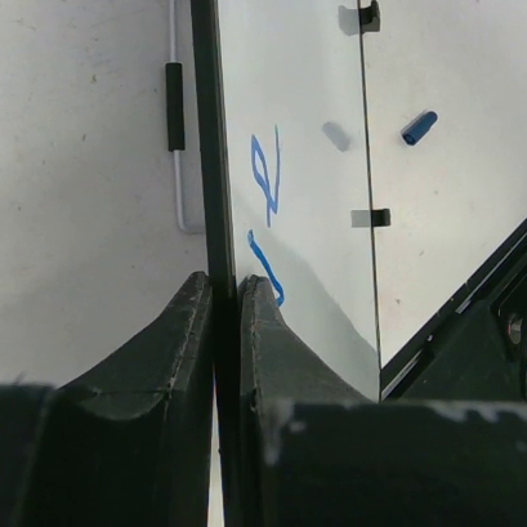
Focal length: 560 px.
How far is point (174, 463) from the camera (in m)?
0.068
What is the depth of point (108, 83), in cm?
31.5
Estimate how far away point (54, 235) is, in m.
0.296
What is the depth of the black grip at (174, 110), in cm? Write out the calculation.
True span ≈ 5.3 cm
Edges: (173, 62), (176, 149)
Span in pixels = √((176 - 173)² + (149 - 62)²) = 87 px
Depth = focal length · true span / span in pixels = 560 · 5.3 / 87 = 34.1 cm
